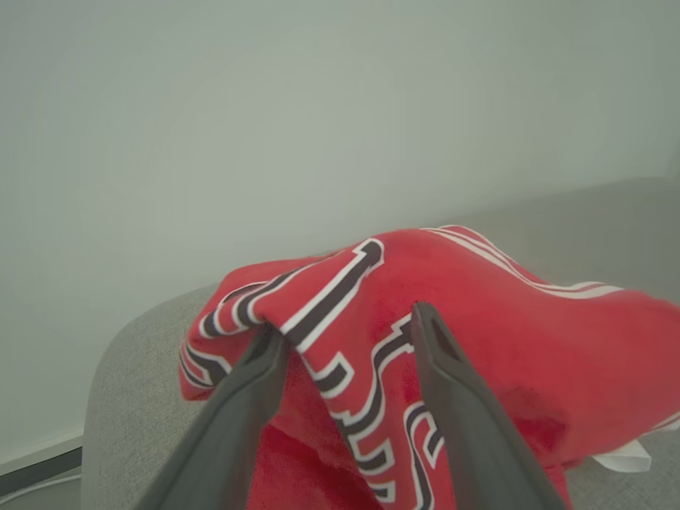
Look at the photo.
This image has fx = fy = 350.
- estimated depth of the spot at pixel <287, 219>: 48.5cm
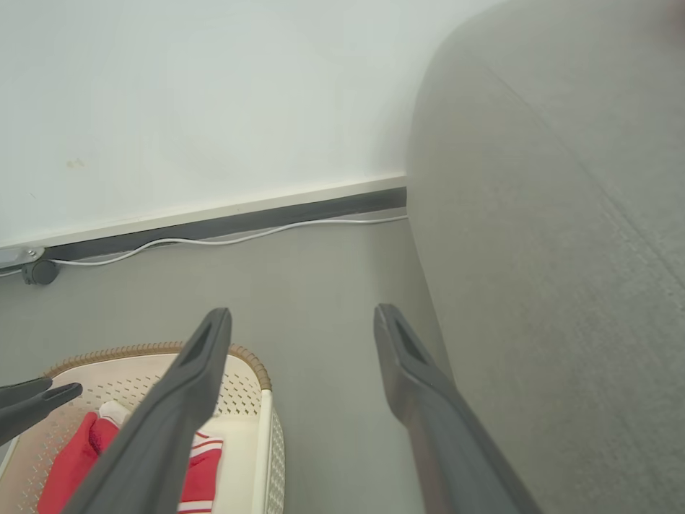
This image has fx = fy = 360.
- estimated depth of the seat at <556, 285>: 18.5cm
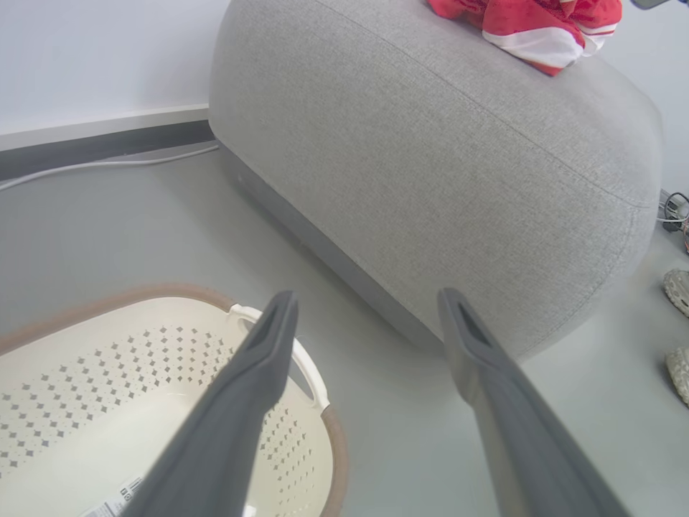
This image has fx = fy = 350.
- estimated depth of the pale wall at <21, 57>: 45.3cm
